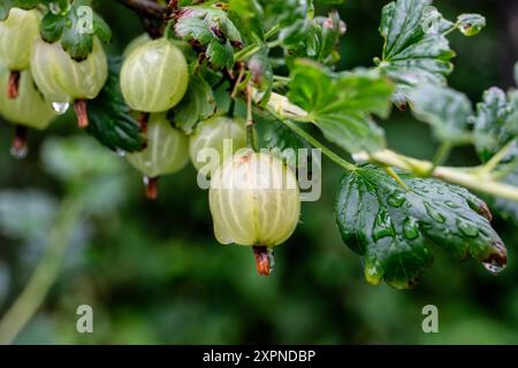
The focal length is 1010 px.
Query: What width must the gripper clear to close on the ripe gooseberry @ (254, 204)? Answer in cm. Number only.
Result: 1.8
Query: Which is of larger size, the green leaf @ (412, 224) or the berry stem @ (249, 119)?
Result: green leaf
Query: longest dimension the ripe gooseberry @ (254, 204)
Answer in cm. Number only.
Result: 2.5
